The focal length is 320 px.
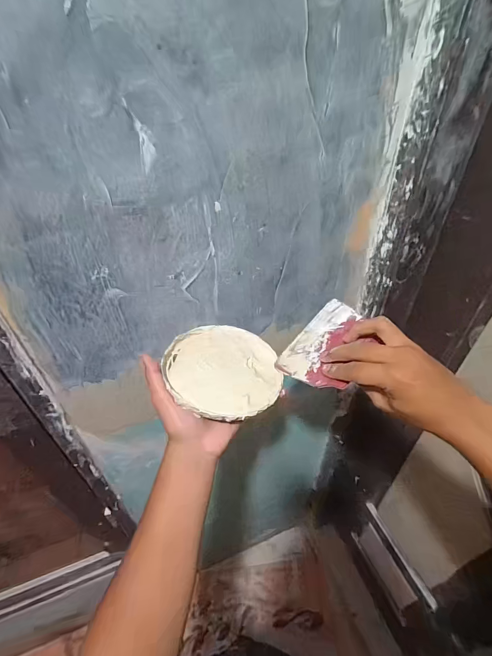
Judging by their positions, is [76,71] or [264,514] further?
[264,514]

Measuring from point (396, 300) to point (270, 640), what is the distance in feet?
4.220

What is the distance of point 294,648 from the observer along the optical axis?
1.129 metres

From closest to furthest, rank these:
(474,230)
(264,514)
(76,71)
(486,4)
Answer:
(76,71) → (486,4) → (474,230) → (264,514)

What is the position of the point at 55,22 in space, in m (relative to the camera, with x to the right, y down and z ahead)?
(-0.165, -0.263, 0.276)

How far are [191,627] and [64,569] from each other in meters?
0.544

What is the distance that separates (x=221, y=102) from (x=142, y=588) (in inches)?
20.01

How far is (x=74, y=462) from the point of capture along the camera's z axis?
0.635m

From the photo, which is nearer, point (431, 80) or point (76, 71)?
point (76, 71)

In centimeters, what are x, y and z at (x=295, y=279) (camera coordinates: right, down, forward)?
(8.4, -8.3, 54.6)

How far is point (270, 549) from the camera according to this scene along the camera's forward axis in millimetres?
1270

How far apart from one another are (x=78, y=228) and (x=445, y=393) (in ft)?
1.432

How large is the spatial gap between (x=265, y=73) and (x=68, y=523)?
5.643ft

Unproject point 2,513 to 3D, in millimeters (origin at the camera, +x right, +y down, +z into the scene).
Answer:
(-914, 696, 1205)

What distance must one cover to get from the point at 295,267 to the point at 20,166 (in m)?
0.379

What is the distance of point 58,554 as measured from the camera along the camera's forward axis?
136.8 cm

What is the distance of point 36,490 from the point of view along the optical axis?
4.244 feet

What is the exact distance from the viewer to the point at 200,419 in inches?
14.49

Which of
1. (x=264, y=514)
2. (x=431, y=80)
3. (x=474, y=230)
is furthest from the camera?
(x=264, y=514)

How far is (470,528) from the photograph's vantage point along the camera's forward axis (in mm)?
692

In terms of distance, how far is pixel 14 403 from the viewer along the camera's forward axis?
0.517 metres

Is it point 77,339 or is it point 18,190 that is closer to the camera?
point 18,190

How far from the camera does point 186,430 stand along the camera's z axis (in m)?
0.361
